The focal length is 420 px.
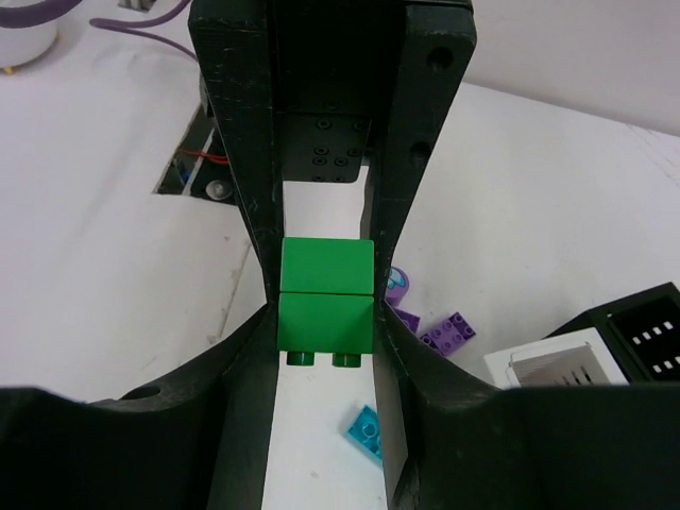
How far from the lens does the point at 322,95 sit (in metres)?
0.154

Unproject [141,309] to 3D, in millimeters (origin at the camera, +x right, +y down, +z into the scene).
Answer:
(-200, 52, 417)

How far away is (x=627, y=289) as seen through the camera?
0.534m

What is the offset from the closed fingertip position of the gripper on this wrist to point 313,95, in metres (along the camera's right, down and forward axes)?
(-0.005, -0.079, 0.005)

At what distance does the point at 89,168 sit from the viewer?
1.641ft

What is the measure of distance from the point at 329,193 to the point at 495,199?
23.3 centimetres

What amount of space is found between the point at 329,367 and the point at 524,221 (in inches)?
13.32

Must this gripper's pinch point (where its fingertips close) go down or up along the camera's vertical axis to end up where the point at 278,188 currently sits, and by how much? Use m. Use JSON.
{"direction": "up", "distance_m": 0.044}

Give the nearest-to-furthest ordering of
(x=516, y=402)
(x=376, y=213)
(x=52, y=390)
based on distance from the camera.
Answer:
(x=516, y=402) → (x=376, y=213) → (x=52, y=390)

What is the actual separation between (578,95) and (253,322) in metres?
0.813

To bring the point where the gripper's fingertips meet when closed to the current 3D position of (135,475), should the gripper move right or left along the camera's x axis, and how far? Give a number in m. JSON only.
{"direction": "left", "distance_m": 0.020}

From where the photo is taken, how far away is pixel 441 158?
608 mm

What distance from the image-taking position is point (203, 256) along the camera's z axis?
0.461m

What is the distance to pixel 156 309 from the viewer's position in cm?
42.0

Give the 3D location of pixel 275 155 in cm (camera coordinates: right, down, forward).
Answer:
(-2.3, -3.6, 14.6)

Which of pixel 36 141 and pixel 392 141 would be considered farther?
pixel 36 141

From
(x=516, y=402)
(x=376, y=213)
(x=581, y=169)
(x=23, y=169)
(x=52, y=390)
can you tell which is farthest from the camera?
(x=581, y=169)

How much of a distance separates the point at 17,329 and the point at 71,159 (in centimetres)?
22.1

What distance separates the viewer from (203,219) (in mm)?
487

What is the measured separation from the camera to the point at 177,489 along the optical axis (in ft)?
0.200

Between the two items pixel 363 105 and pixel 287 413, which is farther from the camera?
pixel 287 413

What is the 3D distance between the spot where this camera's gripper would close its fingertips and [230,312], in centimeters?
30.7

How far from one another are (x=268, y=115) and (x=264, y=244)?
4.8 cm

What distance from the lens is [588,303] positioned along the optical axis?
0.512 metres

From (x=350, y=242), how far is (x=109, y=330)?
349 millimetres

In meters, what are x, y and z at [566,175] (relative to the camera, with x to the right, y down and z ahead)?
(0.342, -0.125, 0.634)
